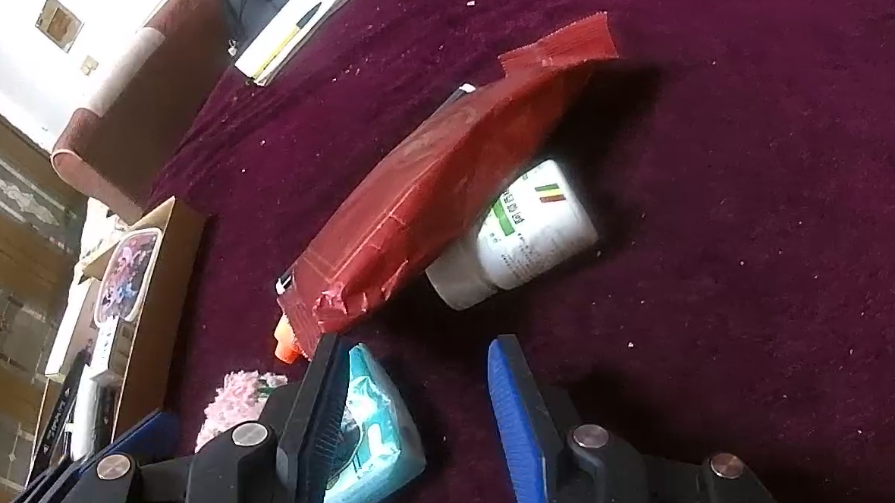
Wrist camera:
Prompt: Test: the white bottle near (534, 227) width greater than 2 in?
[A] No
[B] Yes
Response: [A]

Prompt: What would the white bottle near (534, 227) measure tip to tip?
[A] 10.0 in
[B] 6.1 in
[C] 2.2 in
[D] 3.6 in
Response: [C]

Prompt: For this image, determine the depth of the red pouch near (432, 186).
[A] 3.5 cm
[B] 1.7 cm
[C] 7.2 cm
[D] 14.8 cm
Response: [D]

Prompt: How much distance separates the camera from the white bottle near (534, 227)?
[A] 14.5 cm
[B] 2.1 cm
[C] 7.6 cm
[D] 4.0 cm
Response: [A]

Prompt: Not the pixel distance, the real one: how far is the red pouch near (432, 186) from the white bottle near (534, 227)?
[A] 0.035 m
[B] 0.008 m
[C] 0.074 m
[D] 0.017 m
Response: [A]

